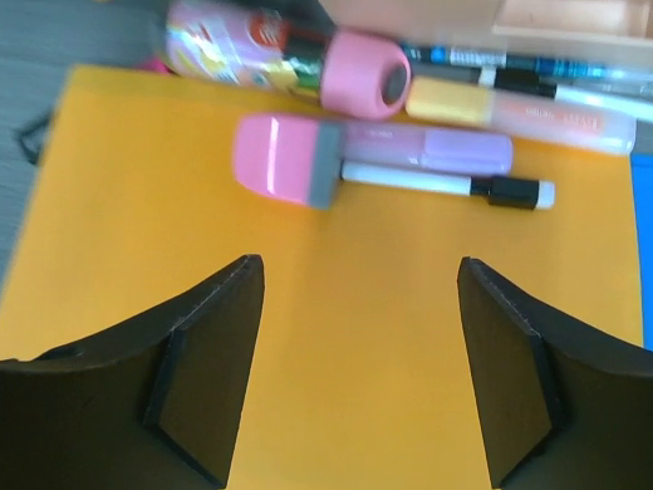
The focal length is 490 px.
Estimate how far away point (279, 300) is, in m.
0.245
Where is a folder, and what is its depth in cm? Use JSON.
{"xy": [342, 348], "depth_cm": 23.8}
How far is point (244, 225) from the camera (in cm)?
25.7
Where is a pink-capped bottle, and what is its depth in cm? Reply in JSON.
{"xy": [278, 54], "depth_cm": 24.6}
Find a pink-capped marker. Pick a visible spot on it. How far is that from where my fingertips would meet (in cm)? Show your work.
Where the fingertips would meet: pixel (358, 268), depth ≈ 14.9 cm
Pink-capped marker: pixel (284, 160), depth ≈ 24.0 cm
Ahead = object depth − fingertip depth = 24.0 − 14.9 = 9.1 cm
Right of the fingertips ≈ -3.8 cm
Down from the fingertips ≈ -4.2 cm
Straight-line distance = √(ahead² + right² + down²) = √(9.1² + (-3.8)² + (-4.2)²) = 10.7 cm
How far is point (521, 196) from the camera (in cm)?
24.5
